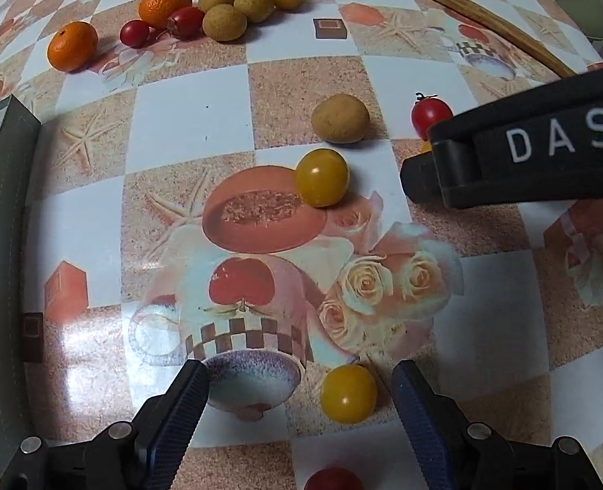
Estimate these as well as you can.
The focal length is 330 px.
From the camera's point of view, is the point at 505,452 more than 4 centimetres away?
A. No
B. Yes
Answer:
B. Yes
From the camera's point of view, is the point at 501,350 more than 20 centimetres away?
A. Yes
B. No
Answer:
B. No
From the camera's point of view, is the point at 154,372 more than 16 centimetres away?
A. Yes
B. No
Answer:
B. No
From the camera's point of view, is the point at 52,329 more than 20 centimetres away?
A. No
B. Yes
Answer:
A. No
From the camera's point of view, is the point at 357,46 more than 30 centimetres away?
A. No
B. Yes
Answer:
A. No
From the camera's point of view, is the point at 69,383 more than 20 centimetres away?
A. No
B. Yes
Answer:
A. No
